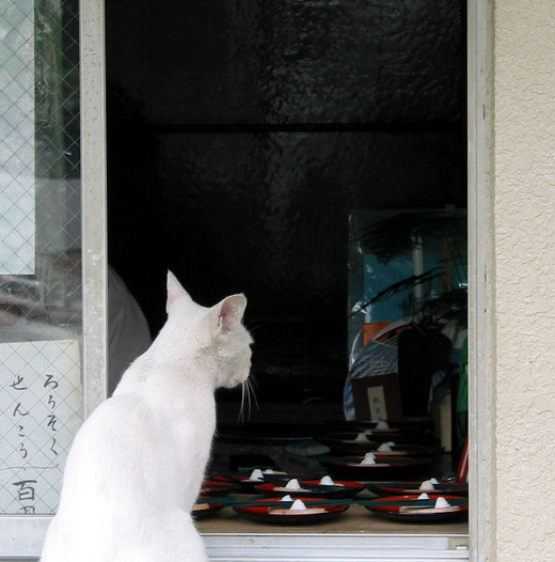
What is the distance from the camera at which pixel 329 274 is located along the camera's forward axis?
684cm

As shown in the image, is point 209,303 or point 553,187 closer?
point 553,187

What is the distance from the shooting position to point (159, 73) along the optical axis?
6.48 m

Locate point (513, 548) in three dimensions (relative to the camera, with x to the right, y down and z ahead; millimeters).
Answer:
(676, 765, 2966)

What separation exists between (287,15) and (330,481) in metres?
3.25

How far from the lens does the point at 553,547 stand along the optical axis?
9.69 ft

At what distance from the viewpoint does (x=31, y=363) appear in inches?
131

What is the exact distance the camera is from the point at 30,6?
3.28 metres

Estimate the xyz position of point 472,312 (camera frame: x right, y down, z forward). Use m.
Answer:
(0.58, 0.09, 3.11)

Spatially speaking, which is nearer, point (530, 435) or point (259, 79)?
point (530, 435)

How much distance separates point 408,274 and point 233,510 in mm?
2680

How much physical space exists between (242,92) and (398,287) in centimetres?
164

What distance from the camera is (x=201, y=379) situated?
300 cm

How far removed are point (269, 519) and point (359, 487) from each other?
599 mm

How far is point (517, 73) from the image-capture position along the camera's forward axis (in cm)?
295

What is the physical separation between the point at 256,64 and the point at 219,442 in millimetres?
2421

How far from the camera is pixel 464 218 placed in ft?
19.3

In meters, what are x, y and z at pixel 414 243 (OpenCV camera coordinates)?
(0.80, -0.22, 6.03)

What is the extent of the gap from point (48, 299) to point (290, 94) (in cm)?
359

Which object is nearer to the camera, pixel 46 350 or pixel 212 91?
pixel 46 350

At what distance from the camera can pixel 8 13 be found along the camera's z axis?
3295 millimetres
